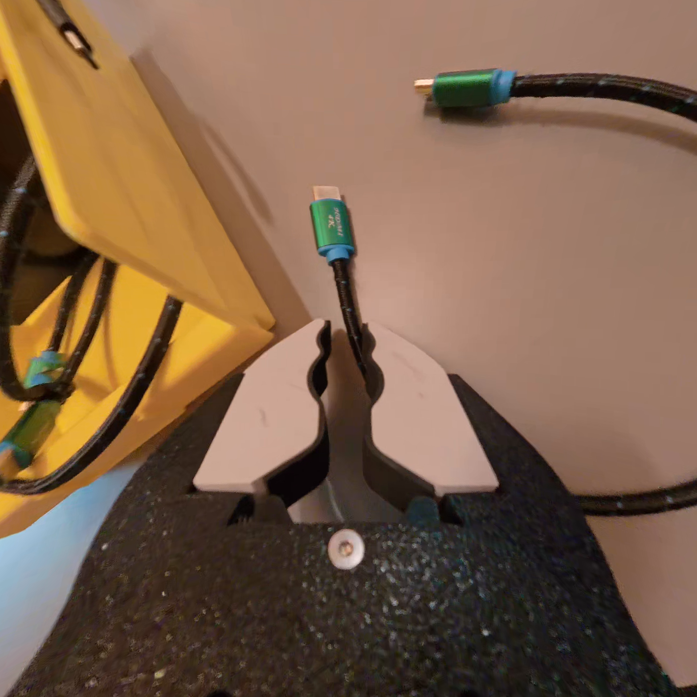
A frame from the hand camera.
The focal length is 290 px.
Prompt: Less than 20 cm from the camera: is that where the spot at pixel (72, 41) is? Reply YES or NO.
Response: YES

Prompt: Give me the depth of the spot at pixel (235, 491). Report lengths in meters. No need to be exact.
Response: 0.06 m

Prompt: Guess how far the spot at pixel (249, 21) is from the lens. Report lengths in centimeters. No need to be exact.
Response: 19 cm

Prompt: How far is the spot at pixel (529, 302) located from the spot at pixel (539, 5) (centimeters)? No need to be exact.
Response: 14 cm

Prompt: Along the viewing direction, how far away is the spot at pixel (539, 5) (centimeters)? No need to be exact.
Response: 13 cm

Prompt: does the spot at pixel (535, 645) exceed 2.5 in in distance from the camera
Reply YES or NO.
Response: NO

